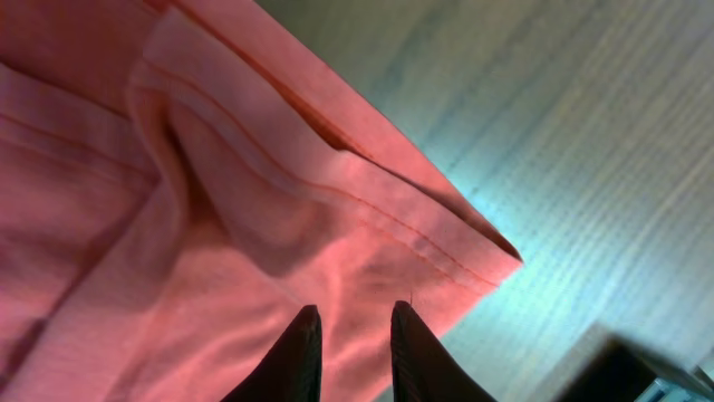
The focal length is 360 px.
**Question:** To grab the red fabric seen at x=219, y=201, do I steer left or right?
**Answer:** Left

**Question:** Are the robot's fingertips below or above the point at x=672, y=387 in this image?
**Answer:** Above

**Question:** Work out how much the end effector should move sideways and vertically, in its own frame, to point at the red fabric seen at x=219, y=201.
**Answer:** 1.6 inches to the left and 0.9 inches up

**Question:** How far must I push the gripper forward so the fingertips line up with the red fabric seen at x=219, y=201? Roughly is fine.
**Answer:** Around 1 inch

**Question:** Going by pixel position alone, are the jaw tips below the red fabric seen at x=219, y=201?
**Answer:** Yes

